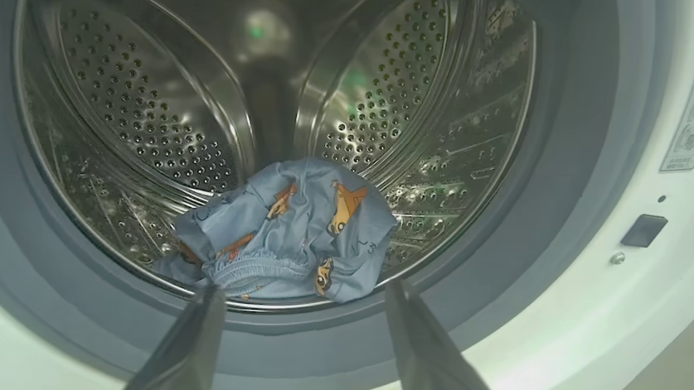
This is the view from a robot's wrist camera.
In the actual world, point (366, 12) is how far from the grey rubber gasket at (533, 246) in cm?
roughly 34.0 cm
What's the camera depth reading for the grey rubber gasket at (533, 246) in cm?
roughly 25.7 cm
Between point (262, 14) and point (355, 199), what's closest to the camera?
point (355, 199)
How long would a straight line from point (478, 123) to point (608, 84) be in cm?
roughly 31.2 cm
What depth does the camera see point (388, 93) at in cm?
roughly 56.2 cm
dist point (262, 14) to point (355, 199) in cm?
roughly 24.9 cm
